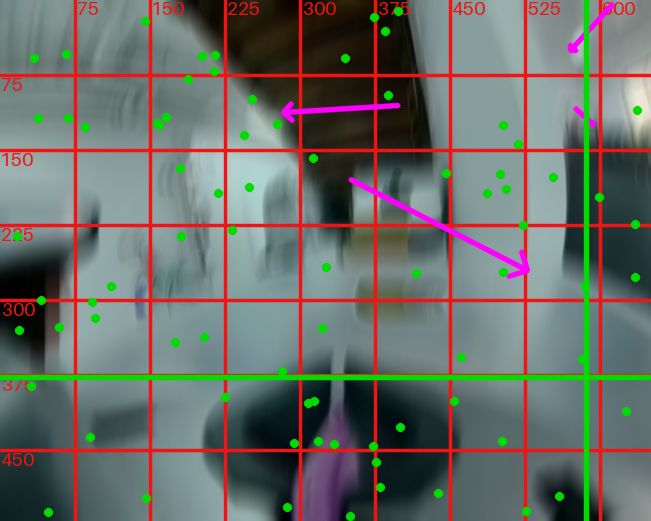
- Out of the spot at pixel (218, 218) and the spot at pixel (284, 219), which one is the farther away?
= spot at pixel (218, 218)
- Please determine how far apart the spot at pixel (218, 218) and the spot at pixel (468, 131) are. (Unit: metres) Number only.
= 2.78
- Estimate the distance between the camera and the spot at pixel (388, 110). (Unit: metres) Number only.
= 1.42
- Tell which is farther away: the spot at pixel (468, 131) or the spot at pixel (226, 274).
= spot at pixel (226, 274)
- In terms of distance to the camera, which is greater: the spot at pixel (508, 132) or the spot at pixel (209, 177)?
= spot at pixel (209, 177)
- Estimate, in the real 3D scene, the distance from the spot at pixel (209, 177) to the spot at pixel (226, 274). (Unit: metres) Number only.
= 1.32
